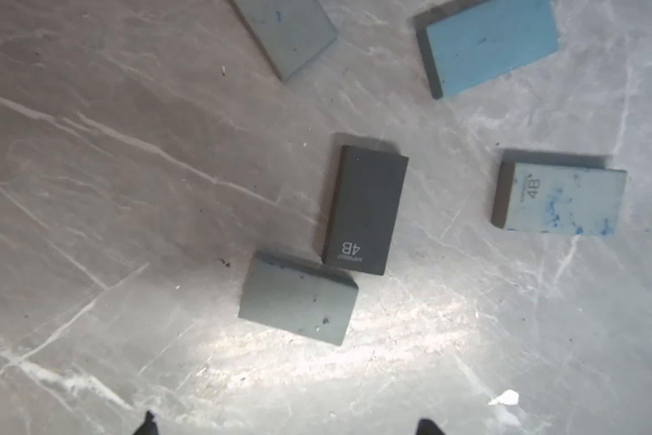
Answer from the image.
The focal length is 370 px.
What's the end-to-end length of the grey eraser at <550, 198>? 4.7 cm or so.
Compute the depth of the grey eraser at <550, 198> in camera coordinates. 14.4 cm, roughly.
